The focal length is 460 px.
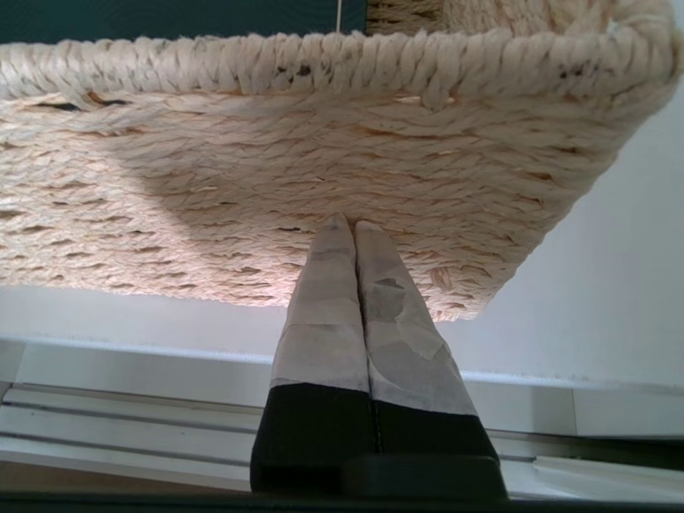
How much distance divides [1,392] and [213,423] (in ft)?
1.021

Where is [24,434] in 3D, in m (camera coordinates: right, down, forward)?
(-0.442, 0.249, 0.605)

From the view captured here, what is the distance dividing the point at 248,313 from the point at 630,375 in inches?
5.62

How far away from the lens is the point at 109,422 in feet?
1.969

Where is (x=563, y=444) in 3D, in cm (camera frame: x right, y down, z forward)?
(25.8, 22.1, 55.6)

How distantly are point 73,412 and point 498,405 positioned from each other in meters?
0.566

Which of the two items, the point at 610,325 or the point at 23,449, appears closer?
the point at 610,325

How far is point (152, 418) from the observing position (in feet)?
1.960

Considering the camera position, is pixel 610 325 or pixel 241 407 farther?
pixel 241 407

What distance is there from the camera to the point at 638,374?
0.164 meters

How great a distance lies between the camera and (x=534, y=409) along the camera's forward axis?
0.577 metres

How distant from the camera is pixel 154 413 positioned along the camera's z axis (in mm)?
600

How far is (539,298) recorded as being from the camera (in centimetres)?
17.7

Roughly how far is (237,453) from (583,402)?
0.415 meters

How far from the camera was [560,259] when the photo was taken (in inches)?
7.11

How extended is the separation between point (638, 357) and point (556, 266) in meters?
0.040

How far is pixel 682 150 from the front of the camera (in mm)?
191

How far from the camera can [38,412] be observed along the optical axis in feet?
2.013

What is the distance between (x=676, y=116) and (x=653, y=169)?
0.028 meters

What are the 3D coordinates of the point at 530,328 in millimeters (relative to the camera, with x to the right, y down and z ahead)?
(69, 27, 175)
